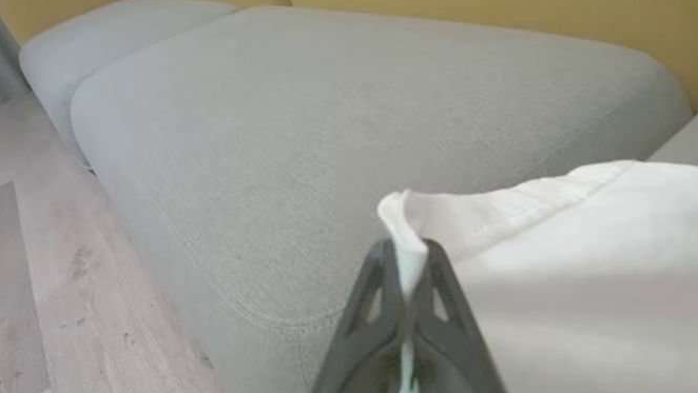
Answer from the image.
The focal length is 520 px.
(1) I need to know which is nearer the camera, point [35, 23] or point [269, 14].
Solution: Closer: point [269, 14]
(2) Give me the direct distance from point [205, 40] to point [180, 136].
Solution: Somewhere around 18.0 in.
(3) Point [205, 40] vs point [180, 136]: is the first one nearer the camera? True or false?
Solution: false
